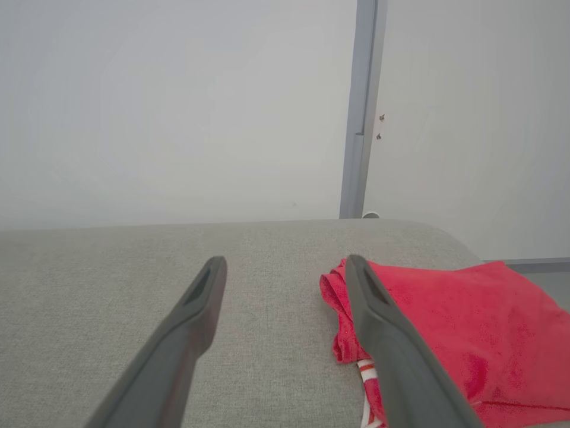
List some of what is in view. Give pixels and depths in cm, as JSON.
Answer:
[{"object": "garment", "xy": [470, 321], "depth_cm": 23.4}]

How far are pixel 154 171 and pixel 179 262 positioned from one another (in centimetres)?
30.1

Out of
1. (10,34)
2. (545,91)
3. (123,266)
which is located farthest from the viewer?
(545,91)

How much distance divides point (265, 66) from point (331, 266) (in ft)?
1.23

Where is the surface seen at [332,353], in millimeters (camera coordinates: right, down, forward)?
(41, 121, 254)

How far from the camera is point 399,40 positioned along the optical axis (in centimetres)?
54.3

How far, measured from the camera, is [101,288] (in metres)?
0.31

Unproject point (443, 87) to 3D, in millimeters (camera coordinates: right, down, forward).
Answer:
(321, -255, 593)

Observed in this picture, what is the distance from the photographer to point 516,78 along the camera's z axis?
1.962ft

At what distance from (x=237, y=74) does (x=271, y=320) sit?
1.409 ft

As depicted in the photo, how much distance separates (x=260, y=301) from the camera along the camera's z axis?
0.30 m

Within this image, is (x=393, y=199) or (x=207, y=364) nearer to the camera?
(x=207, y=364)

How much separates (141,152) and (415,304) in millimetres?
541

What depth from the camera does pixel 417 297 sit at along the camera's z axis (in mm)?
254

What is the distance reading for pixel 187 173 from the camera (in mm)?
595

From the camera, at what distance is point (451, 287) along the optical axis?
0.878 ft

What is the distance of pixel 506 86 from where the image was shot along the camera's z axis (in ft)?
1.98
